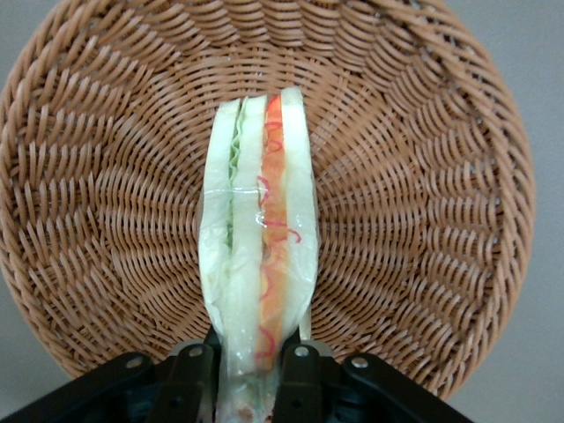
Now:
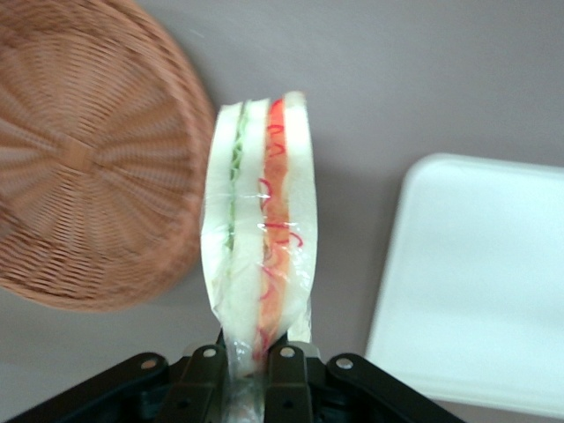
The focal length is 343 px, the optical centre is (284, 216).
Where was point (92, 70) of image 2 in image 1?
[329, 122]
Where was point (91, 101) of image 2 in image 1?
hidden
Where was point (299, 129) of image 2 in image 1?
moved
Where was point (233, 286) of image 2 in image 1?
moved
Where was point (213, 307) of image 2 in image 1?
moved
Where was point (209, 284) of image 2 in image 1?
moved
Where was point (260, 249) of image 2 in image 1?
moved
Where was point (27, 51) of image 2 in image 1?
[244, 67]
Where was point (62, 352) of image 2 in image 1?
out of view
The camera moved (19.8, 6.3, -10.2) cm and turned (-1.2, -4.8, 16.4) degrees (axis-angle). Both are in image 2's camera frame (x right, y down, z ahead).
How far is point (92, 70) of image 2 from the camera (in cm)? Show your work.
In image 1: (329, 122)
Lens distortion: small
Corrected for the turn = (329, 122) rotated by (1.2, 4.8, -16.4) degrees = (328, 100)
Disparity in x = 328 - 92 = 236 px
Pixels from centre = 328 - 284 = 44 px
Depth = (focal length · move right - pixels from centre · move ahead) / disparity = (343 · 19.8 - 44 · (-10.2)) / 236 = (6791.4 - (-448.8)) / 236 = 7240.2 / 236 = 30.7 cm
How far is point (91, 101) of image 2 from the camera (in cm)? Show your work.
In image 1: hidden, so can't triangulate
Depth ≈ 31.3 cm
